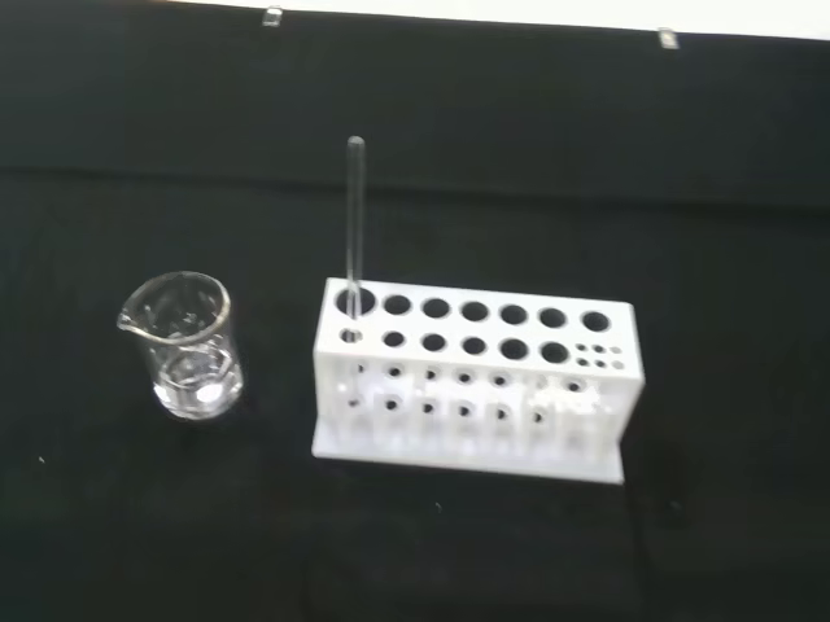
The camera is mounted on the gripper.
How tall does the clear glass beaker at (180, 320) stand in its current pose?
98 millimeters
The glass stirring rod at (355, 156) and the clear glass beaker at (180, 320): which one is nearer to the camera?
The glass stirring rod
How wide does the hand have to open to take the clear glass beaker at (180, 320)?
64 millimeters
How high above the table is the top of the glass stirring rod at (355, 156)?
245 millimeters
